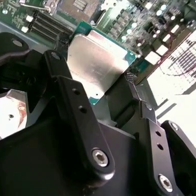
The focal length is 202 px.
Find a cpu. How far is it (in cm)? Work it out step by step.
Position in the image: (99, 61)
Opposite edges: (71, 41), (115, 80)
Size in the image = sqrt((115 - 71)**2 + (80 - 41)**2) = 59 px
True size ~ 4.5 cm
Distance = focal length * true size / size in the image = 202 * 4.5 / 59 = 15.4 cm
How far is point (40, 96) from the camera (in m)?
0.112
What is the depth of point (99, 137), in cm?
7.7
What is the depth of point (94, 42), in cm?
14.2
